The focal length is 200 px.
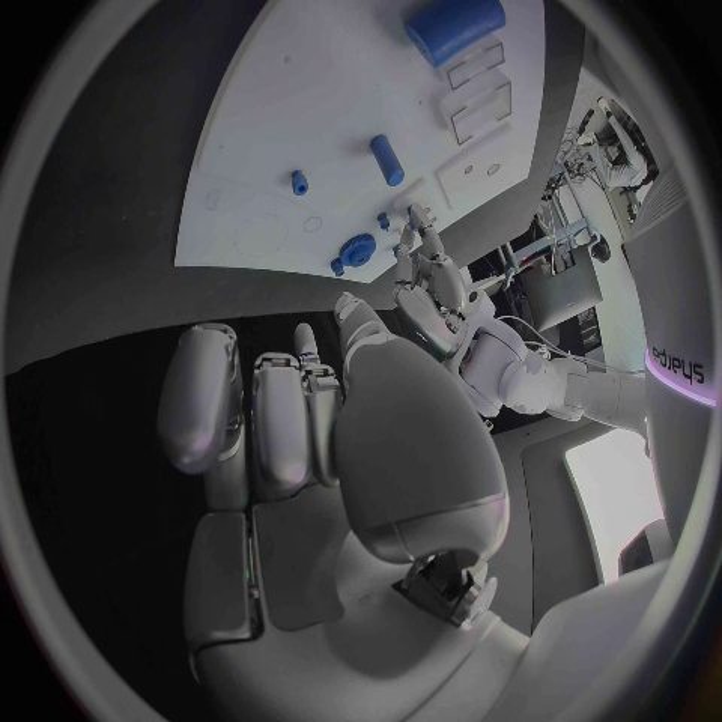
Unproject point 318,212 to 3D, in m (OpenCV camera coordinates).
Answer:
(-0.043, -0.134, 0.204)

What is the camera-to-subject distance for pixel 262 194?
15.0 centimetres

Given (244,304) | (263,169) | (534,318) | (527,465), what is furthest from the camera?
(527,465)

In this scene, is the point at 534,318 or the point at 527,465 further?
the point at 527,465

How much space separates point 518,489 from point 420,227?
219.7 cm

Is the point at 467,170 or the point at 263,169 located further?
the point at 467,170

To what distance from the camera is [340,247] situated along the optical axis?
28.9 centimetres

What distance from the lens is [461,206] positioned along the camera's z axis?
0.28 meters

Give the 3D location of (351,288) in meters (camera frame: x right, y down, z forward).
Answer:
(-0.011, -0.135, 0.460)

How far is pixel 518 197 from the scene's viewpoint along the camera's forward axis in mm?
297

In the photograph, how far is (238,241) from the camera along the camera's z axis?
0.18 metres

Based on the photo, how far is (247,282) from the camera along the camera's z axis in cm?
26.3

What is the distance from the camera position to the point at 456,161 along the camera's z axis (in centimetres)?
18.1

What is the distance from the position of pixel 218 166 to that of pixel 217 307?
226 mm

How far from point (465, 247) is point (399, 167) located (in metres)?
0.47

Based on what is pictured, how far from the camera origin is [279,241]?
0.22 meters

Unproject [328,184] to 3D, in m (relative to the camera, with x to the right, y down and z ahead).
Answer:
(-0.025, -0.131, 0.160)

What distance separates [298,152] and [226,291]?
0.674ft

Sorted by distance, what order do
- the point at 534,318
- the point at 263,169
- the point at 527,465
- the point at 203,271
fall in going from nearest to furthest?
the point at 263,169, the point at 203,271, the point at 534,318, the point at 527,465

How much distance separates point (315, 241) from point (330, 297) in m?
0.21

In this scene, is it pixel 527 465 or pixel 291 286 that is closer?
pixel 291 286

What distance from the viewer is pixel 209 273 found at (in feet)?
0.68

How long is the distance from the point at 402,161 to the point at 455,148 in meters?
0.07
